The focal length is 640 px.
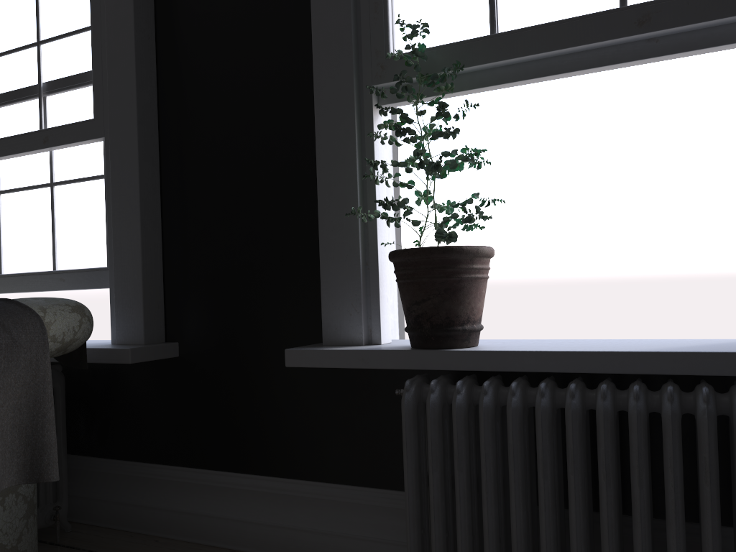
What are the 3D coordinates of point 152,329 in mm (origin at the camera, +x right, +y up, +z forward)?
(-999, -189, 2947)

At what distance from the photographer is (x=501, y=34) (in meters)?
2.22

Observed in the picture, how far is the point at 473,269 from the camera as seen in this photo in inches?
83.4

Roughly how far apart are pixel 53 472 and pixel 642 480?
1.74 m

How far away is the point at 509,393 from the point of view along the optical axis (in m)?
1.97

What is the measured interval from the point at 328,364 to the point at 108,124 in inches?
66.1

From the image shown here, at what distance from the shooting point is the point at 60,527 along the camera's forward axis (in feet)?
10.4

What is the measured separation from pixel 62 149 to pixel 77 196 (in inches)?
10.6

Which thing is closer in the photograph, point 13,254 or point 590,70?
point 590,70

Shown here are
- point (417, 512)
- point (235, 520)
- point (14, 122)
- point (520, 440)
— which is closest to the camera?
point (520, 440)

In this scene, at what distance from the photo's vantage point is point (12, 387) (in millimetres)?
1878

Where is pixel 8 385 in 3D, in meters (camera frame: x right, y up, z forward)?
(-1.05, -0.28, 1.87)

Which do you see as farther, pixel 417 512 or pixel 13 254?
pixel 13 254

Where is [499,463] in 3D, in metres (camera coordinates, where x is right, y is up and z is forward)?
(0.43, -0.56, 2.06)

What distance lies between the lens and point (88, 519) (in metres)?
3.20

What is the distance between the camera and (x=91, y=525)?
3.19 meters

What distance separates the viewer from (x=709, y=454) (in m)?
1.70

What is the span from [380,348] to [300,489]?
2.75 feet

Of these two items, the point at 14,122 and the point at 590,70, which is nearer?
the point at 590,70

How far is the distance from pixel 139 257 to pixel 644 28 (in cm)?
223

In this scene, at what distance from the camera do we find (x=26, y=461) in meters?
1.91

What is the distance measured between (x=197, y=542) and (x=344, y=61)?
2.19 m

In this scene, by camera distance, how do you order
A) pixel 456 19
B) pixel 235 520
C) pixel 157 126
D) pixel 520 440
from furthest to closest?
pixel 157 126
pixel 235 520
pixel 456 19
pixel 520 440
